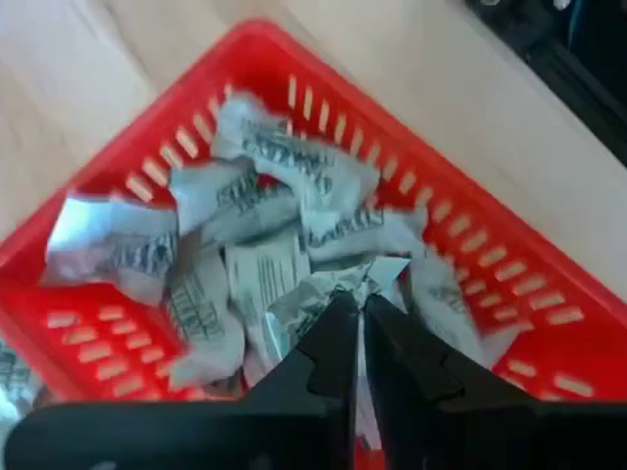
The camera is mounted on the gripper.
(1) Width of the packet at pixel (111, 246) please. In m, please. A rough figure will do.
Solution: Roughly 0.04 m.
